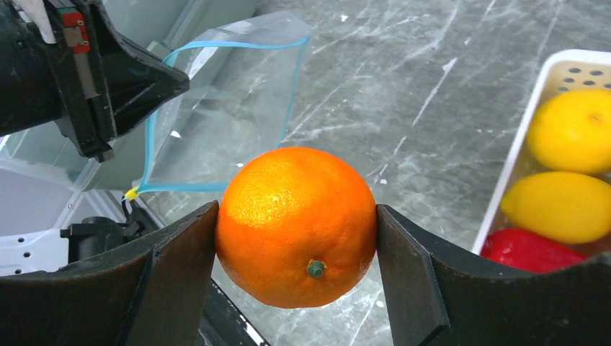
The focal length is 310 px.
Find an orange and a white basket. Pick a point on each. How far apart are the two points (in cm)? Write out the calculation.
Orange: pixel (295, 223), depth ≈ 11.8 cm
White basket: pixel (576, 70), depth ≈ 26.3 cm
Offset in the image plane ≈ 25.4 cm
Depth offset = 26.3 - 11.8 = 14.5 cm
Distance = √(offset in the image plane² + depth offset²) = √(25.4² + 14.5²) = 29.2 cm
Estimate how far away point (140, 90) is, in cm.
22.4
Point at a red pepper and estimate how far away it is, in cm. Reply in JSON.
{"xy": [516, 248], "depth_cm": 26.2}
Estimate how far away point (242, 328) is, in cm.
42.1
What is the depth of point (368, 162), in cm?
40.0
